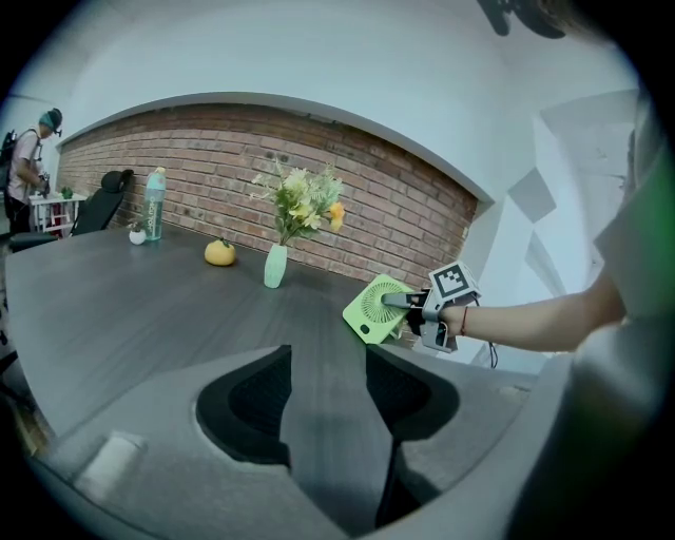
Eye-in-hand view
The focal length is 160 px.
Question: Need the farther of the spot at column 273, row 300 and the spot at column 254, row 206 from the camera.
Answer: The spot at column 254, row 206 lies farther out.

Question: does the camera sit more than 70 cm from the spot at column 188, row 252
(Y/N)
Answer: N.

Question: which of the spot at column 248, row 319 and the spot at column 299, row 394 does the camera see from farther away
Answer: Farther: the spot at column 248, row 319

Question: Calculate the distance from the spot at column 237, row 219 to the spot at column 210, row 347. Round it.
Answer: Around 66 cm.

Question: Which is closer to where the photo was taken from, the spot at column 210, row 347 or the spot at column 237, row 219?
Answer: It's the spot at column 210, row 347.

Question: Can you measure the spot at column 273, row 300 to the spot at column 248, row 319? Round it.
Answer: Around 10 cm, point to point.

